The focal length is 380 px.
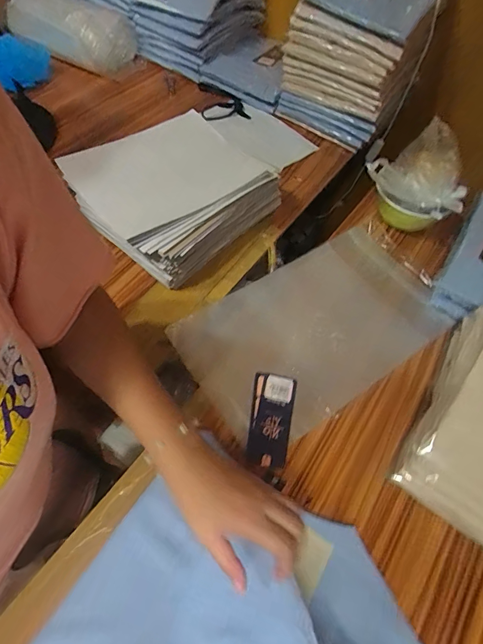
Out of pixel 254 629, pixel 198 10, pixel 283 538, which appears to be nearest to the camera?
pixel 283 538

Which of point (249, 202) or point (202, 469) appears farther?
point (249, 202)

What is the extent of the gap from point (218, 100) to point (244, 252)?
46.4cm

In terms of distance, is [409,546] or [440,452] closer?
[440,452]

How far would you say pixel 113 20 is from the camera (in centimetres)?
91.6

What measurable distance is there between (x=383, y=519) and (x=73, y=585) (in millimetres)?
341

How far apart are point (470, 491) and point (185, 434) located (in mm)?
278

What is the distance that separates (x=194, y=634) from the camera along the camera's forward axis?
0.353 metres

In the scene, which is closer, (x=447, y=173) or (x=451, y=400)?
(x=451, y=400)

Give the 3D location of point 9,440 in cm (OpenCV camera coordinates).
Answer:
(-13.0, 6.6, 21.3)

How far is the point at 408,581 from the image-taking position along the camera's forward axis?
415mm

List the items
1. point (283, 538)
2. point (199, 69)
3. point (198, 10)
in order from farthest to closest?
point (199, 69) → point (198, 10) → point (283, 538)

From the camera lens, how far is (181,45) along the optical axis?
2.881 ft

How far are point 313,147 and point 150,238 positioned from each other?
48.8cm

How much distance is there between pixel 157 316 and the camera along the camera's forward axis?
0.558m

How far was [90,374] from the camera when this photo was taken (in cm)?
37.9

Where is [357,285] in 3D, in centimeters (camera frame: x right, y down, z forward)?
(19.2, -6.0, 62.7)

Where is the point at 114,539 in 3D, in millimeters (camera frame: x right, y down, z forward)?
(-133, 229, 397)

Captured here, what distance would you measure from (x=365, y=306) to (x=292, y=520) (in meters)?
0.371

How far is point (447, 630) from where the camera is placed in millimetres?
384

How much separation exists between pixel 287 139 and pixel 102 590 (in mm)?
858

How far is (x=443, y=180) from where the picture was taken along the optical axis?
0.606 metres

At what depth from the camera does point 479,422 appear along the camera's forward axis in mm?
377
